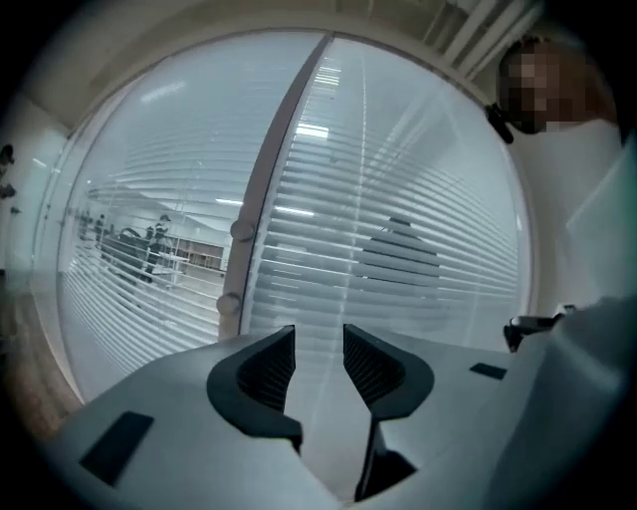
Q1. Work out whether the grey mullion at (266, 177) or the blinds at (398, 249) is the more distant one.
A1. the blinds

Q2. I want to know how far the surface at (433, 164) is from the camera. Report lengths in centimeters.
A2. 26.8 cm

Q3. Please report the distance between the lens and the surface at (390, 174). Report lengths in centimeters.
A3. 25.2 cm

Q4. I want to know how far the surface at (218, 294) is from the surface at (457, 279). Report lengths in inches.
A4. 17.7 in

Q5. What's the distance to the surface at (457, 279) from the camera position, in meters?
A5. 0.253 m

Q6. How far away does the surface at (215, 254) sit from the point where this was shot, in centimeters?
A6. 19.6 cm

